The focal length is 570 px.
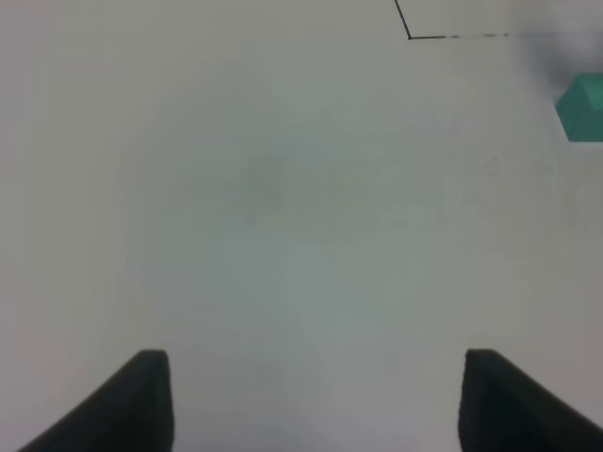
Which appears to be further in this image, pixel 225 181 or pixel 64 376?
pixel 225 181

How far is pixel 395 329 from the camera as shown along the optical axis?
0.373 m

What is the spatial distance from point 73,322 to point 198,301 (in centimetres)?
7.7

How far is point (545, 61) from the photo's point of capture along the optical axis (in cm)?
52.0

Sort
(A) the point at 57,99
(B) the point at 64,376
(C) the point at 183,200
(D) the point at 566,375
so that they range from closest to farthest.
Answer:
(B) the point at 64,376, (D) the point at 566,375, (C) the point at 183,200, (A) the point at 57,99

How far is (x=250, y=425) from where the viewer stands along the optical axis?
1.098ft

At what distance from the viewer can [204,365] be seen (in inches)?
13.82

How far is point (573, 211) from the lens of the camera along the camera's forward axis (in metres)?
0.434

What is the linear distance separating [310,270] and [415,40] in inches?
10.15

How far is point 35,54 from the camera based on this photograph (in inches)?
18.77

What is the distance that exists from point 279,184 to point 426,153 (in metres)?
0.121

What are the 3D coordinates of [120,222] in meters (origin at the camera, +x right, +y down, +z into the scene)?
(-0.125, 0.000, 0.400)

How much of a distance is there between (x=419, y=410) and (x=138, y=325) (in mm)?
180

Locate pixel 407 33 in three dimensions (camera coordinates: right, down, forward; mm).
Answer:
(98, -173, 527)

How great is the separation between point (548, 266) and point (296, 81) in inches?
9.68

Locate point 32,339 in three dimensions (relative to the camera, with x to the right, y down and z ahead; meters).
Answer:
(-0.162, 0.071, 0.352)

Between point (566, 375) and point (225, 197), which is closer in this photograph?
point (566, 375)

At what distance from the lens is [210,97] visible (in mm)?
468

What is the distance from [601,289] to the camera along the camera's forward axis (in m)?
0.401

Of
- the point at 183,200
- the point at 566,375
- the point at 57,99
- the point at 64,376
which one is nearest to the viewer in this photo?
the point at 64,376

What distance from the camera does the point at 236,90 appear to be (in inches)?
18.65

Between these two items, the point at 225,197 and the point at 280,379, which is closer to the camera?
the point at 280,379

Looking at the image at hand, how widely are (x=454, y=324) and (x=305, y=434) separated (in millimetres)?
121
